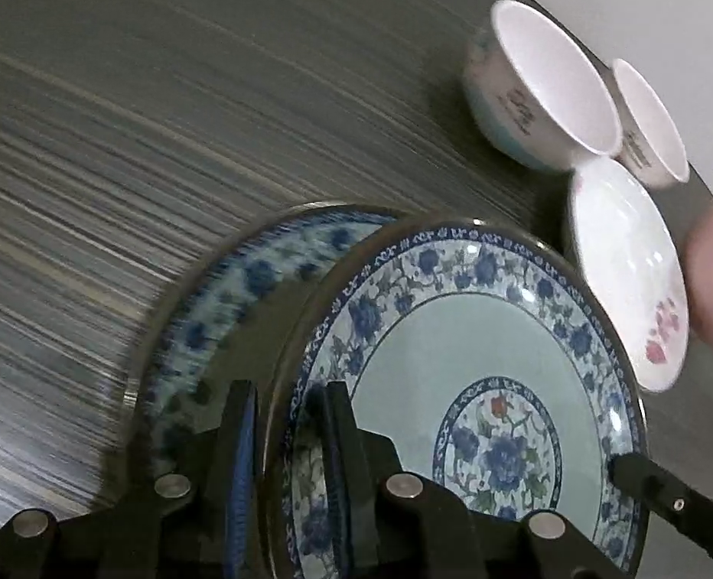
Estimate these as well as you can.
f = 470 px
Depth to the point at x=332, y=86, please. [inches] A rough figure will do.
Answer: about 9 inches
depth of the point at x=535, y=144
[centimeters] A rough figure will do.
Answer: about 24 centimeters
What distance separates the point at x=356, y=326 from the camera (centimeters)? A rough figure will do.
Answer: about 15 centimeters
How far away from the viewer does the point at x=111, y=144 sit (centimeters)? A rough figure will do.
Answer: about 17 centimeters
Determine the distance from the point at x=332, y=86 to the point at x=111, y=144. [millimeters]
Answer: about 121 millimeters
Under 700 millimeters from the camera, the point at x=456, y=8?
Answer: yes
